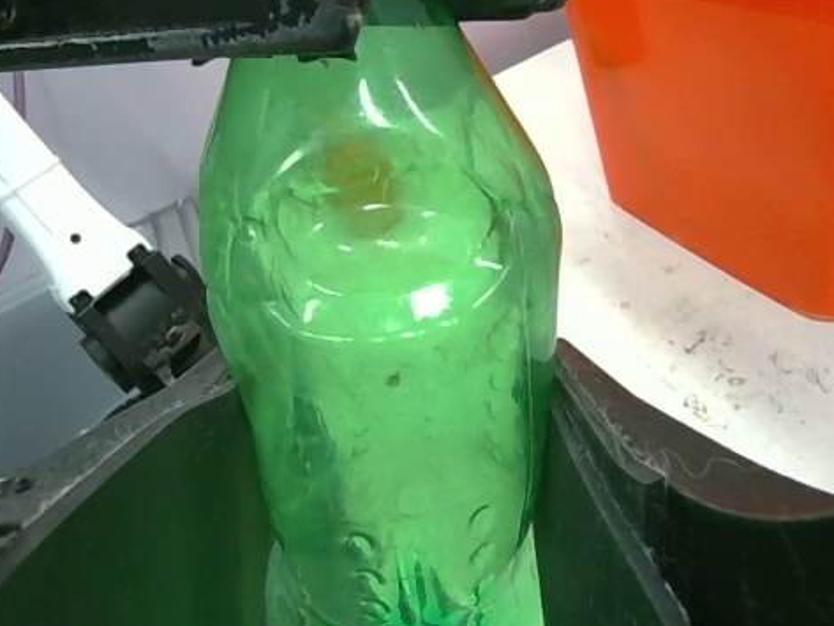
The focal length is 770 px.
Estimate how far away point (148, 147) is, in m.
0.781
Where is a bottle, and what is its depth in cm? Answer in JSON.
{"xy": [379, 219], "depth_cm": 9.9}
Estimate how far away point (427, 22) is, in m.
0.104
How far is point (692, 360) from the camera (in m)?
0.515
